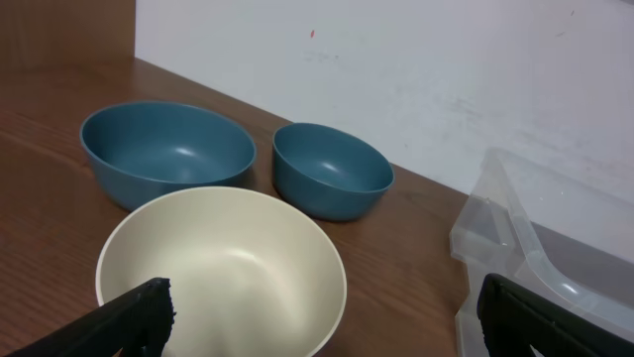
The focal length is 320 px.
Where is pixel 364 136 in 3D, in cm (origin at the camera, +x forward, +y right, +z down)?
(60.3, 8.3, -8.0)

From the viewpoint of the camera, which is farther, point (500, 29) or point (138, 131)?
point (500, 29)

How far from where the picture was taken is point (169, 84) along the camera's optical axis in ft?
1.959

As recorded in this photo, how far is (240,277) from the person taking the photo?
11.25 inches

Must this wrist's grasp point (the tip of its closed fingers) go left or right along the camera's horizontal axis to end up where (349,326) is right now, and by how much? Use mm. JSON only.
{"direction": "right", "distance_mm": 28}

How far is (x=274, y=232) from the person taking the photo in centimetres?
29.7

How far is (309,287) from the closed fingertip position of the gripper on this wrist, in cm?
18.7

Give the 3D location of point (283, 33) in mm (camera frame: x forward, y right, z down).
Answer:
(558, -62, -254)

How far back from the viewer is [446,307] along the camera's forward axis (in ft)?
1.134

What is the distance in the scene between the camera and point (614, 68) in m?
0.462

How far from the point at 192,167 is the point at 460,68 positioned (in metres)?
0.430

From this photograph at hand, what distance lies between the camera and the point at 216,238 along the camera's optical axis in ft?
0.973

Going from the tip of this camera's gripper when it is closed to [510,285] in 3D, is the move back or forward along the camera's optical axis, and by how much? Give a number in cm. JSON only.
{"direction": "back", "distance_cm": 1.9}

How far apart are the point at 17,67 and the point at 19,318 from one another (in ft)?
1.436

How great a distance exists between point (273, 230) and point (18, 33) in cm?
48.8

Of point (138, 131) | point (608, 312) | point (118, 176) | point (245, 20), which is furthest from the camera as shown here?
point (245, 20)

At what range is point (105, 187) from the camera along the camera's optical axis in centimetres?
30.1

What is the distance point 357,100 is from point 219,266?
0.394m

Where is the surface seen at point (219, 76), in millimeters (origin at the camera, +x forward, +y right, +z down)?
(627, -196, -200)

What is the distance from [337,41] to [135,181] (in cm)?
40.0

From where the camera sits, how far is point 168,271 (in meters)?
0.265

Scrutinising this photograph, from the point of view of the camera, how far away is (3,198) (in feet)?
0.942

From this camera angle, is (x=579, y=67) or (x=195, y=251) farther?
(x=579, y=67)

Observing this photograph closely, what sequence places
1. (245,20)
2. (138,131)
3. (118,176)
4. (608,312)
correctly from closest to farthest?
(608,312) → (118,176) → (138,131) → (245,20)

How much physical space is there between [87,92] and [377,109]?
466 millimetres

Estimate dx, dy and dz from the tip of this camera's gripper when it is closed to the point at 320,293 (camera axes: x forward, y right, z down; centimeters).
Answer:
(16.6, 0.2, 5.9)

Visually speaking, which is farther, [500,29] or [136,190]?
[500,29]
